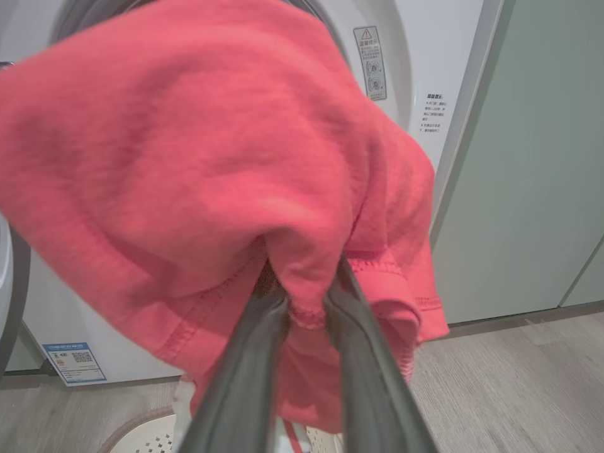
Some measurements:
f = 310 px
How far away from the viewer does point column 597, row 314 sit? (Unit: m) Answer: 0.789 m
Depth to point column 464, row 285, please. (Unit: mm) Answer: 578 mm
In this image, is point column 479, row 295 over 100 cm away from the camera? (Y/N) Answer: N
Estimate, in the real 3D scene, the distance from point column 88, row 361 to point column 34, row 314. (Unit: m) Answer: 0.127 m
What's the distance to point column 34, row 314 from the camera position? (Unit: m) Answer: 0.457 m
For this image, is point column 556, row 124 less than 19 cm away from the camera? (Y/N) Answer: N
